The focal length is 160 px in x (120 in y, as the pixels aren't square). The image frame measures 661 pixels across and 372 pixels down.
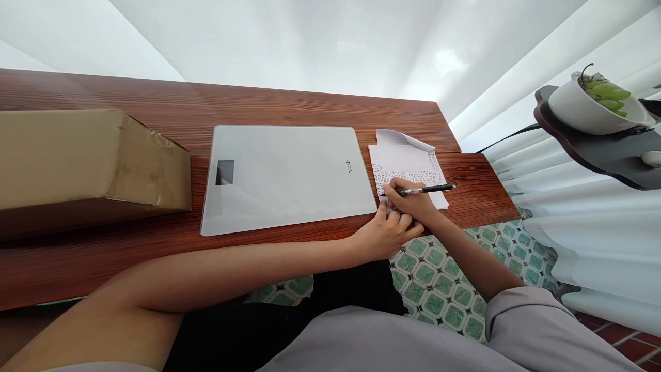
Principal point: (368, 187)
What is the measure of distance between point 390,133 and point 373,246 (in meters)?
0.332

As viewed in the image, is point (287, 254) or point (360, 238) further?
point (360, 238)

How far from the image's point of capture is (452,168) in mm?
417

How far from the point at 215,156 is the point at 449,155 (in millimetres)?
502

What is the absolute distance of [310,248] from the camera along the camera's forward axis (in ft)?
0.740

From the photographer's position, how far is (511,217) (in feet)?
1.301

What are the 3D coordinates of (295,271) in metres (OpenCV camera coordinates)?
(-0.094, 0.144, 0.210)

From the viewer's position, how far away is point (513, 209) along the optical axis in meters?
0.402

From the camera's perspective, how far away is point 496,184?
428 mm

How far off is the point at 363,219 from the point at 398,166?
0.173 m

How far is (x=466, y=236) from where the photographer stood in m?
0.288

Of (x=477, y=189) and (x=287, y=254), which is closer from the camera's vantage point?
(x=287, y=254)

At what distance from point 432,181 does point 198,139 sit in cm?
48.6

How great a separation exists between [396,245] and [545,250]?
4.341ft

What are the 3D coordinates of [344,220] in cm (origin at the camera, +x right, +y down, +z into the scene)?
(-4.3, 8.2, 29.4)

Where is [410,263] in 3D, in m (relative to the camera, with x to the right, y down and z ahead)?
(0.197, 0.485, 0.773)

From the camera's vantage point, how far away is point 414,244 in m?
0.815

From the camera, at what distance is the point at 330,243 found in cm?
24.0

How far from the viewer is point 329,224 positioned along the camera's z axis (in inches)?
11.21

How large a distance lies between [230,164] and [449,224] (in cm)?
40.6
